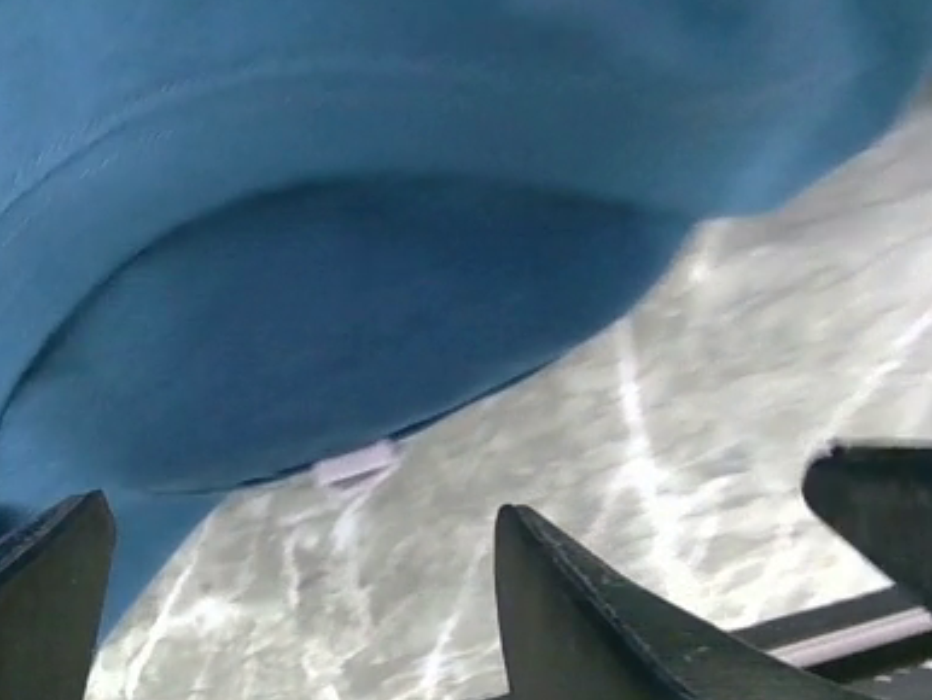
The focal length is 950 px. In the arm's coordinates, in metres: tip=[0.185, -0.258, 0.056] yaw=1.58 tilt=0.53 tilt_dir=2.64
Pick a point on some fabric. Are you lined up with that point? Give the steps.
Fabric: pixel (27, 165)
Where the gripper would land: (255, 421)
Offset right in the image ≈ -0.037 m
Offset up in the image ≈ 0.049 m
Image right, in the arm's axes = (cos(yaw), sin(yaw)) = (cos(1.58), sin(1.58)) = (-0.009, 1.000)
Image up, in the arm's axes = (-sin(yaw), cos(yaw)) = (-1.000, -0.009)
Move = offset right · image right + offset up · image up = -0.037 · (-0.009, 1.000) + 0.049 · (-1.000, -0.009) = (-0.049, -0.037) m
Goal = tip + move = (0.185, -0.258) + (-0.049, -0.037) = (0.136, -0.295) m
Distance to move = √((-0.049)² + (-0.037)²) = 0.061 m
Lined up (within 0.02 m)? 0.061 ≥ 0.02, so no
